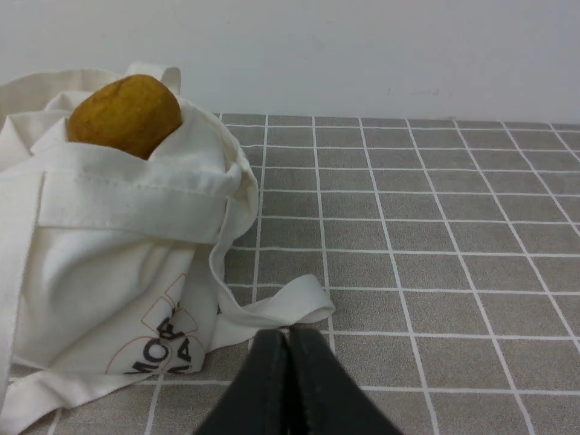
Query: Quick one: depth of pixel (293, 290)? Tell me briefly.
Result: 34 centimetres.
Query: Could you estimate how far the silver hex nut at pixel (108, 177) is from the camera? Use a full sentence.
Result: The camera can't see the silver hex nut from here.
Query: Can you see the bag?
Result: yes
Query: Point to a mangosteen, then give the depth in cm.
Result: This image doesn't seem to have a mangosteen in it.
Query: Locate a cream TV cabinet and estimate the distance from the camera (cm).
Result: I can't see the cream TV cabinet here.
Query: Between pixel (200, 374) and pixel (155, 304), what's the distance? Tell me briefly.
Result: Just about 6 centimetres.
